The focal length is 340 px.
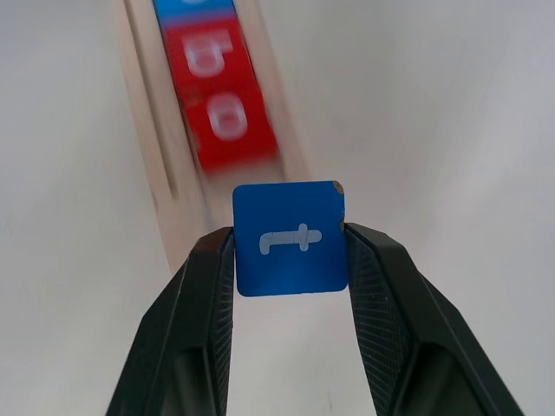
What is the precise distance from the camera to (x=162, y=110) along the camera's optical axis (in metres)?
0.14

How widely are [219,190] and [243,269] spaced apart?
48mm

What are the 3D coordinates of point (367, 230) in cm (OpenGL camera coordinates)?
(2.5, -0.6, -9.1)

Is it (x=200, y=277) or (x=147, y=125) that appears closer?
(x=200, y=277)

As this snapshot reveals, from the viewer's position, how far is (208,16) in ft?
0.46

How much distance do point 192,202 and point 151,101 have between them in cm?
4.6

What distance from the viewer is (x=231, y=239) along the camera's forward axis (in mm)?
94

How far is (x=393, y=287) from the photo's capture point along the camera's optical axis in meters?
0.07

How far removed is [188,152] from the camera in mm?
137

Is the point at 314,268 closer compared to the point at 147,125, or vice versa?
the point at 314,268

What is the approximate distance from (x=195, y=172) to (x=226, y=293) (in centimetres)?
7.2

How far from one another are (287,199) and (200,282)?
39mm

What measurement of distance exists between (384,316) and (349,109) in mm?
109

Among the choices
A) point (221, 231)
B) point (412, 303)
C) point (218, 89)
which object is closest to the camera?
point (412, 303)

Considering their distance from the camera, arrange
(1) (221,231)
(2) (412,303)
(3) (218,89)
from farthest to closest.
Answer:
1. (3) (218,89)
2. (1) (221,231)
3. (2) (412,303)

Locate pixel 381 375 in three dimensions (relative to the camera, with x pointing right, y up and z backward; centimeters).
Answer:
(2.2, -3.4, -6.9)

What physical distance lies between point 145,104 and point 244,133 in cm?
4.4

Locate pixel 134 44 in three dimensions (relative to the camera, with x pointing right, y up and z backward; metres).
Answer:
(-0.059, 0.070, -0.145)

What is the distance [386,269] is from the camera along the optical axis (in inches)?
2.73

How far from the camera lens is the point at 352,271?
0.09 meters

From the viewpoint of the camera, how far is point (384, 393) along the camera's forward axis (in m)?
0.07

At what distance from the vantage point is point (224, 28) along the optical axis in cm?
13.9
